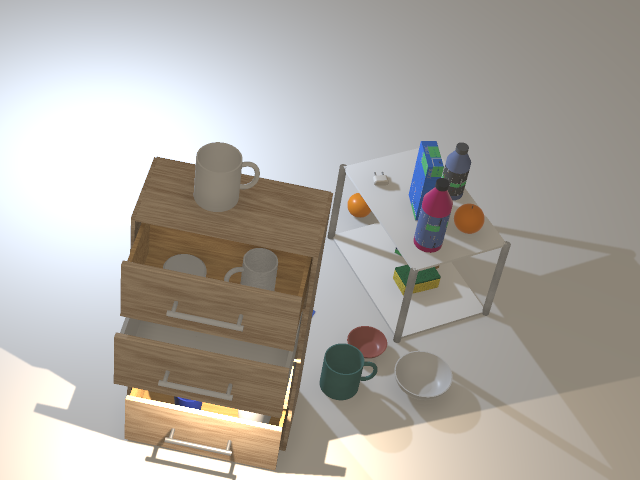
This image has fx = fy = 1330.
From where the picture was taken, the mug seen at (220, 176) is about 2.47m away.
The distance between the lens and the bowl seen at (423, 375) is 3.13m.
Comparing the spot at pixel (149, 369) with the spot at pixel (53, 347), the nearer to the camera is the spot at pixel (149, 369).
The spot at pixel (482, 306) sits 3.30m from the camera.
